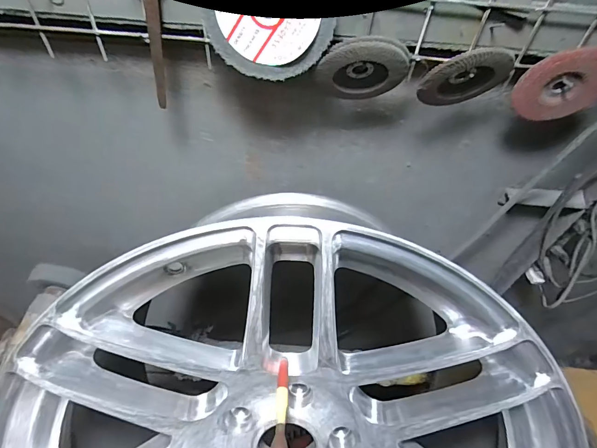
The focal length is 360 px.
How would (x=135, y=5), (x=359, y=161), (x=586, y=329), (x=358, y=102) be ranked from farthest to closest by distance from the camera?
(x=586, y=329), (x=359, y=161), (x=358, y=102), (x=135, y=5)

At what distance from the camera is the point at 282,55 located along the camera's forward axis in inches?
13.48

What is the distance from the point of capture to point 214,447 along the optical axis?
1.233 feet

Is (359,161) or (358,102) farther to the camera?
(359,161)

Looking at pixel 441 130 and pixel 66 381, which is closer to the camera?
pixel 66 381

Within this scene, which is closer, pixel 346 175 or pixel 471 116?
pixel 471 116

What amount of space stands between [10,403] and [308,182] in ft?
1.372

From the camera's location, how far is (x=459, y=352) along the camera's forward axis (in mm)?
291

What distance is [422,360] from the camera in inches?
11.98

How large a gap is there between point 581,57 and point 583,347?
1142 millimetres

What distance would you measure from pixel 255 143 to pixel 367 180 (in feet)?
0.584

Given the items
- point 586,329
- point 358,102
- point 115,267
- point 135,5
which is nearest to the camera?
point 115,267

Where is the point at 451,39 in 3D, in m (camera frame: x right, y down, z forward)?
(0.154, -0.186, 0.361)

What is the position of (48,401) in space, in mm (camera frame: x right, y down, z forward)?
(-216, 154, 318)

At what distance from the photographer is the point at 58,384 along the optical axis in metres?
0.286

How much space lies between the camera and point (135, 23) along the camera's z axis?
35.6cm

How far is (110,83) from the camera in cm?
45.1

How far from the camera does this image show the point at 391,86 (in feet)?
1.251

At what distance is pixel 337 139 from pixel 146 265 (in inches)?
12.75

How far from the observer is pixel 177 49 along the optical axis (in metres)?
0.414

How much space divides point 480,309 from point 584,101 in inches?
10.95

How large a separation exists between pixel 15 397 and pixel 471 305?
1.205 ft

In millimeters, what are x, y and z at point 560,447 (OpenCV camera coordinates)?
(215, 183, 294)
